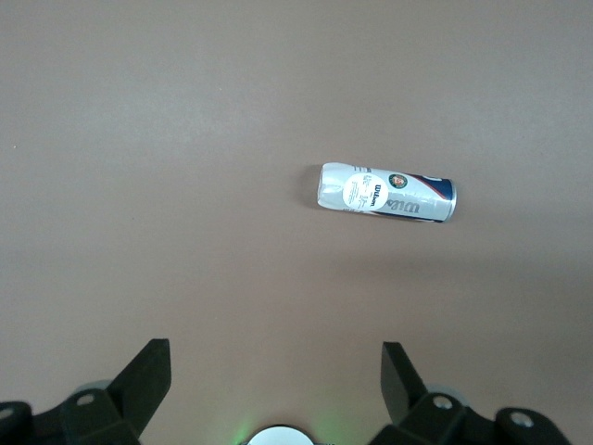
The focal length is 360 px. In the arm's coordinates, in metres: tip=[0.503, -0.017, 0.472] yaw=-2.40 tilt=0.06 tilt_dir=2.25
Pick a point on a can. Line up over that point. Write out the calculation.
Can: at (357, 189)
Going straight down, the gripper lands at: (294, 221)
Offset right in the image ≈ 0.099 m
Offset up in the image ≈ 0.058 m
Image right, in the arm's axes = (cos(yaw), sin(yaw)) = (cos(-2.40), sin(-2.40)) = (-0.737, -0.675)
Image up, in the arm's axes = (-sin(yaw), cos(yaw)) = (0.675, -0.737)
Move = offset right * image right + offset up * image up = 0.099 * (-0.737, -0.675) + 0.058 * (0.675, -0.737) = (-0.034, -0.110) m
Goal = tip + move = (0.503, -0.017) + (-0.034, -0.110) = (0.469, -0.127) m
Length of the move = sqrt((-0.034)^2 + (-0.110)^2) = 0.115 m
Lined up before moving (within 0.02 m)? 0.115 >= 0.02, so no
